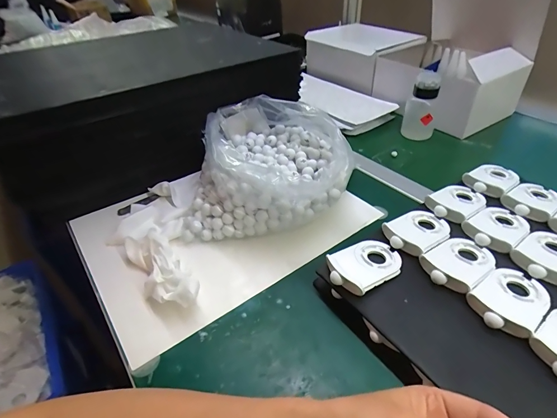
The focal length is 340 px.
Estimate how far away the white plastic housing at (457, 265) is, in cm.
36.8
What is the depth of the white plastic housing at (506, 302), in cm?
33.1
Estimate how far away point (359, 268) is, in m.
0.365
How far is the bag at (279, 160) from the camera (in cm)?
49.8
